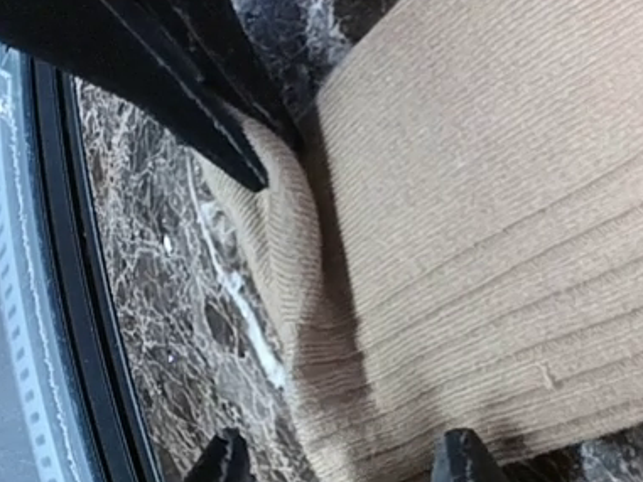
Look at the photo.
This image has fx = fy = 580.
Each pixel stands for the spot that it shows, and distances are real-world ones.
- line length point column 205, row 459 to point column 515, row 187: 59 millimeters.
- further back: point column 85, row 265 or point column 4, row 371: Point column 4, row 371.
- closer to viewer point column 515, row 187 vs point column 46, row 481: Point column 515, row 187.
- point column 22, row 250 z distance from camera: 246 millimeters.
